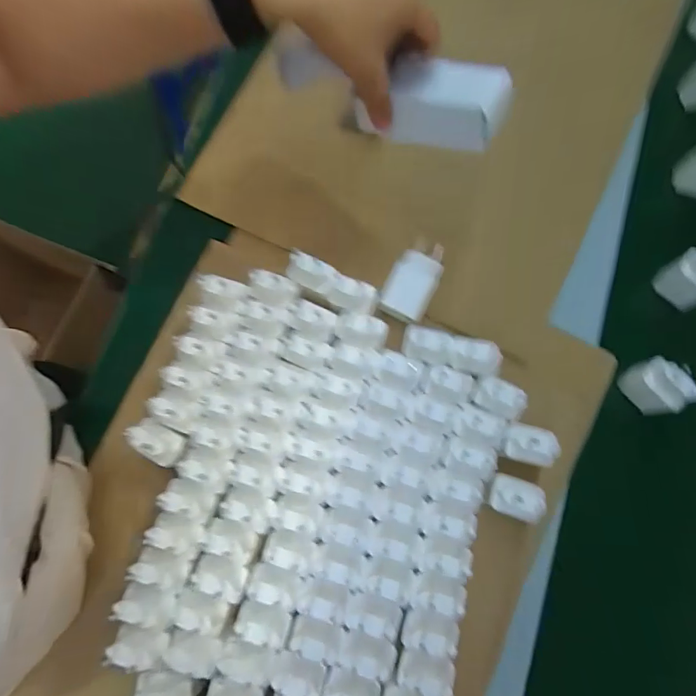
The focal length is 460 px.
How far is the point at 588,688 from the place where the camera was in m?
0.61

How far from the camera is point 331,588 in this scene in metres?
0.36

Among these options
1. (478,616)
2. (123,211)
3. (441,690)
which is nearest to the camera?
(441,690)

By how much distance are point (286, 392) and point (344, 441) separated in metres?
0.06

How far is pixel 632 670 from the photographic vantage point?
1.983ft

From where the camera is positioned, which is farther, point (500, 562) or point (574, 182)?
point (574, 182)

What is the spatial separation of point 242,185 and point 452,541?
39.7 centimetres

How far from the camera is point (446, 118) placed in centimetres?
31.7

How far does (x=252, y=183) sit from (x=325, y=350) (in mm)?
211

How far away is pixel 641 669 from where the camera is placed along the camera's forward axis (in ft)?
1.97

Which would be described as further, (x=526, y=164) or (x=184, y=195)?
(x=526, y=164)

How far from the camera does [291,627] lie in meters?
0.34

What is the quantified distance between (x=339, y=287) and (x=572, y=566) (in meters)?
0.64

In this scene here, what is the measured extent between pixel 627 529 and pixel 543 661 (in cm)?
24.3

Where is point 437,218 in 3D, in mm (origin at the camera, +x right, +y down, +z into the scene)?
(136, -195, 684)

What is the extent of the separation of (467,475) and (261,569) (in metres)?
0.18

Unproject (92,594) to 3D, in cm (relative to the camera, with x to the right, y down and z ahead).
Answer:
(-22.1, 21.4, 40.3)

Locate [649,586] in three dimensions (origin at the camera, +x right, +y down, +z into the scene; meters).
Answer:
(0.459, 0.362, 0.662)

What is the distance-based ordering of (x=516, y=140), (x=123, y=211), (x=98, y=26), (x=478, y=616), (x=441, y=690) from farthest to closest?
(x=123, y=211), (x=516, y=140), (x=478, y=616), (x=441, y=690), (x=98, y=26)

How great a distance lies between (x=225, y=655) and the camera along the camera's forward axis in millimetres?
342

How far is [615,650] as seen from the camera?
24.65 inches

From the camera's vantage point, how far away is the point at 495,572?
41.4 cm

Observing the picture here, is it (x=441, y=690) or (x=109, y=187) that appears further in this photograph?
(x=109, y=187)
